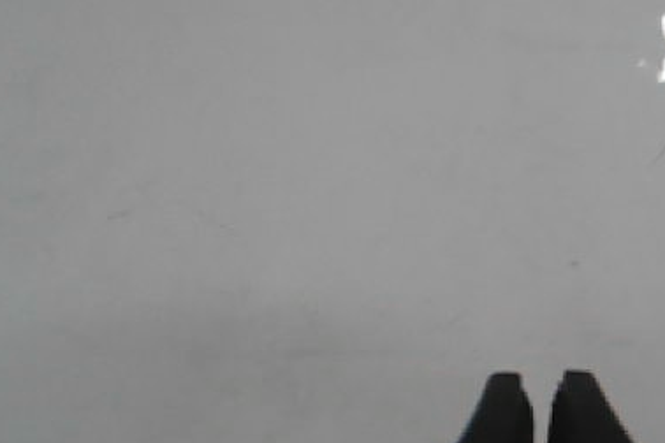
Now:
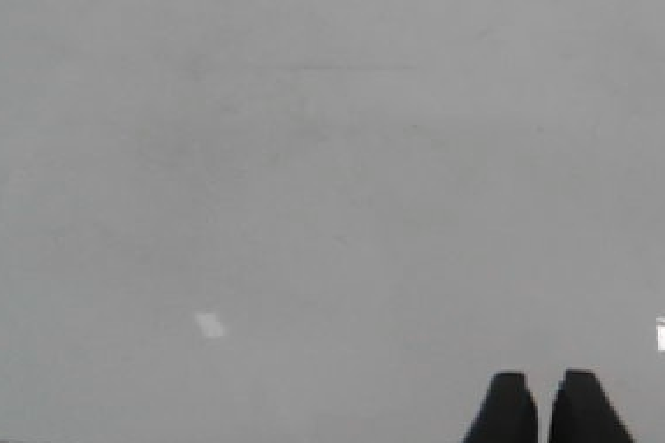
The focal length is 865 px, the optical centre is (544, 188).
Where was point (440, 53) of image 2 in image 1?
[404, 348]
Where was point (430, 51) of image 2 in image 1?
[395, 347]
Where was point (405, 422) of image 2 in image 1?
out of view
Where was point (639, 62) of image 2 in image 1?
[580, 353]
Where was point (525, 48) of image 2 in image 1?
[479, 342]
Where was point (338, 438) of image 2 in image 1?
out of view
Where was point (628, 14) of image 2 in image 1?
[569, 311]
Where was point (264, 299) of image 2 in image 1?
out of view
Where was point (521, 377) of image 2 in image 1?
on the gripper
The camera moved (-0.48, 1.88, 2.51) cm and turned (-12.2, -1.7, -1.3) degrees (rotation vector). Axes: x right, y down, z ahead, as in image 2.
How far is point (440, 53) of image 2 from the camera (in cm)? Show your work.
Match in image 1: (404, 348)
Lens distortion: small
Corrected for the turn = (404, 348) rotated by (12.2, 1.7, 1.3) degrees = (431, 159)
Shift in y = 159 - 53 = 106 px
Pixels from centre = 159 - 188 = -29 px
Depth = (focal length * move down - pixels from centre * move ahead) / shift = (865 * 1.88 - (-29) * 2.51) / 106 = (1626.2 - (-72.79)) / 106 = 1698.99 / 106 = 16.0 cm
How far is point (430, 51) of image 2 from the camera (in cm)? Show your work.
Match in image 1: (395, 347)
Lens distortion: small
Corrected for the turn = (395, 347) rotated by (12.2, 1.7, 1.3) degrees = (422, 158)
Shift in y = 158 - 51 = 107 px
Pixels from centre = 158 - 188 = -30 px
Depth = (focal length * move down - pixels from centre * move ahead) / shift = (865 * 1.88 - (-30) * 2.51) / 107 = (1626.2 - (-75.3)) / 107 = 1701.5 / 107 = 15.9 cm
